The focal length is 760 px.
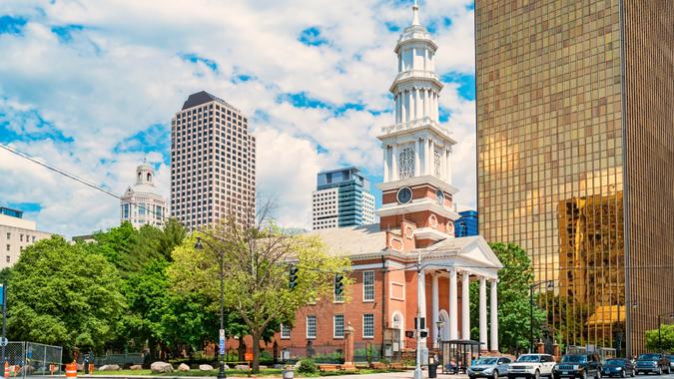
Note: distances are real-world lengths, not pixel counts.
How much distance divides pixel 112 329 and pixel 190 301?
26.1ft

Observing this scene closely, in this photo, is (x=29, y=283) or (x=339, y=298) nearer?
(x=29, y=283)

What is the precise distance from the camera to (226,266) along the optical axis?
6150 centimetres

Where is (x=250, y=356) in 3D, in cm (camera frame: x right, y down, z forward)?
(-762, 1467, 6675)

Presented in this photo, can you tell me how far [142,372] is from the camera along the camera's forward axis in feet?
201

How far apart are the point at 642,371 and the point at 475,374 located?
931 inches

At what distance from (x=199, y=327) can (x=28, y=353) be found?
1804cm

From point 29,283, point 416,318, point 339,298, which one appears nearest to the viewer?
point 416,318

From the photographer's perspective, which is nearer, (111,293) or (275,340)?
(111,293)

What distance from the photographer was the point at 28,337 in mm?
60531

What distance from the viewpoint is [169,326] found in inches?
2692

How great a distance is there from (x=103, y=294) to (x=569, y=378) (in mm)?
38243

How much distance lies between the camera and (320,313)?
79125 millimetres

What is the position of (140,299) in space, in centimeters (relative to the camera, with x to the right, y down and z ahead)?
(-1868, 1048, 7225)

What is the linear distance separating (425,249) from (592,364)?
30071 mm

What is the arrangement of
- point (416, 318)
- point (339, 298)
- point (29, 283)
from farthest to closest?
point (339, 298), point (29, 283), point (416, 318)

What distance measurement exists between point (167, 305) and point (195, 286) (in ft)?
19.7

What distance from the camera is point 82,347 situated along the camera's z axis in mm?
66625

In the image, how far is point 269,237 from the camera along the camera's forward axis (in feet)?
204

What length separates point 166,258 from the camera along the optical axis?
77.9 m

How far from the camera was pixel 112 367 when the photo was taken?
6788 centimetres

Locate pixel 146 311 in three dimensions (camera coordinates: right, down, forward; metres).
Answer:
(-18.12, 11.62, 72.31)
